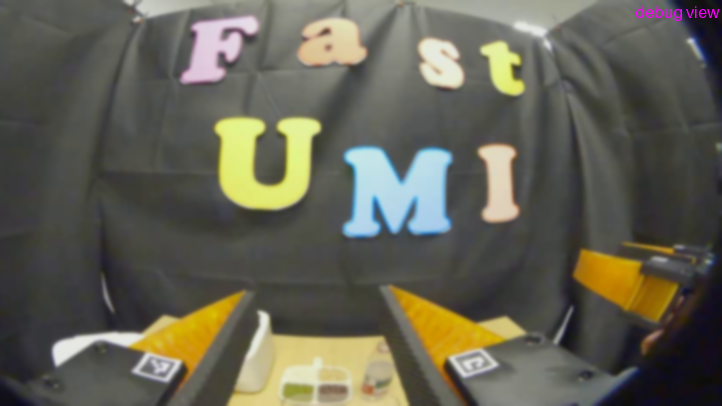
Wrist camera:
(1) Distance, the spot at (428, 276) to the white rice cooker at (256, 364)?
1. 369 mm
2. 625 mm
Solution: 2. 625 mm
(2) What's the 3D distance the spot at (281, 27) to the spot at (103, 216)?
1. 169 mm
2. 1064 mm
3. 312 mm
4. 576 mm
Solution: 2. 1064 mm
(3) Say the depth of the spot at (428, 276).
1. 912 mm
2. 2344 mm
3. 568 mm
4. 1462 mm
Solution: 1. 912 mm
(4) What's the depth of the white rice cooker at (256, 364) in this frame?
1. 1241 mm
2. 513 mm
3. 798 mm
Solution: 2. 513 mm
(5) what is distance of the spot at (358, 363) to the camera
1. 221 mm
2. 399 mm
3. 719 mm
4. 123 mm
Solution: 3. 719 mm
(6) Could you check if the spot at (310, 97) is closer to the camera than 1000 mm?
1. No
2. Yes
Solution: 2. Yes
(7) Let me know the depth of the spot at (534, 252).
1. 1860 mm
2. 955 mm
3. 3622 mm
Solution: 2. 955 mm
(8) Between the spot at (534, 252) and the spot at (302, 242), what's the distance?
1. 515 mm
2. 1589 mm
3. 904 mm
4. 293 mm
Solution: 3. 904 mm
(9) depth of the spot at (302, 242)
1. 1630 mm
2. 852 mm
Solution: 2. 852 mm
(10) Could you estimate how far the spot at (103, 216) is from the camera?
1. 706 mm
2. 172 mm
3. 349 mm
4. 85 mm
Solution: 1. 706 mm
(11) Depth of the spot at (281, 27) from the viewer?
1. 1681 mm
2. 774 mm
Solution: 2. 774 mm
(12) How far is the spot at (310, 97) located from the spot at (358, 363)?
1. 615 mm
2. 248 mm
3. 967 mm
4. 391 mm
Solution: 3. 967 mm
